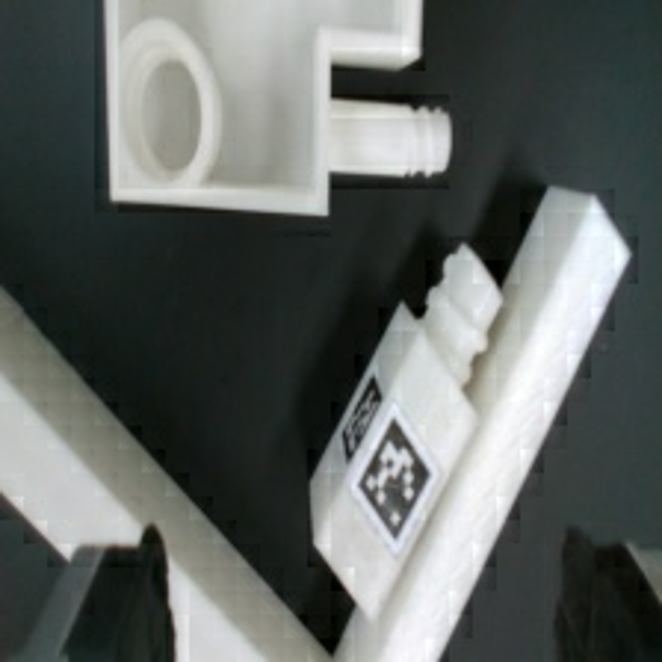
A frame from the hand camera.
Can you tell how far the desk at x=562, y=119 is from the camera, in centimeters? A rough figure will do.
approx. 20 cm

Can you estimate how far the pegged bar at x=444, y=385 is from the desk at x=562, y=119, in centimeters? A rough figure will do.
approx. 9 cm

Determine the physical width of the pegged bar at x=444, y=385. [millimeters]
approx. 46 mm

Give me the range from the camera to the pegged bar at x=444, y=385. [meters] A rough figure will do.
approx. 0.17 m

